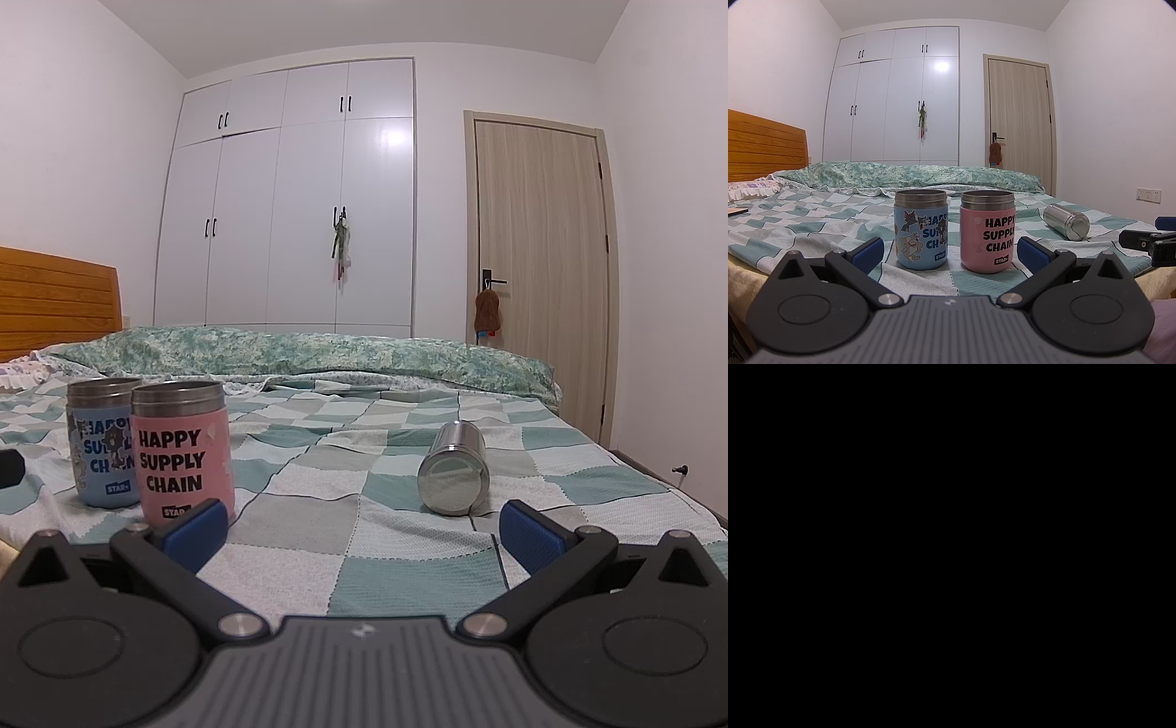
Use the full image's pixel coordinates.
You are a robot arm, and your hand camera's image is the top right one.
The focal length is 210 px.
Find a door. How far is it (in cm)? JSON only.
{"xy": [1019, 112], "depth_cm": 234.3}
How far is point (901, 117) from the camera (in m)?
2.299
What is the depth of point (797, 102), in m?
1.654
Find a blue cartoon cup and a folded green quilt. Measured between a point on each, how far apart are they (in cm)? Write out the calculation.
Blue cartoon cup: at (920, 228), depth ≈ 27.7 cm
Folded green quilt: at (910, 174), depth ≈ 121.4 cm
Difference across the image ≈ 24.0 cm
Depth difference = 121.4 - 27.7 = 93.7 cm
Distance = sqrt(difference across the image^2 + depth difference^2) = sqrt(24.0^2 + 93.7^2) = 96.7 cm
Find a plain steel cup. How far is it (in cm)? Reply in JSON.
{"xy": [1066, 225], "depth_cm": 39.4}
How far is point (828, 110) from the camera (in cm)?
226.0
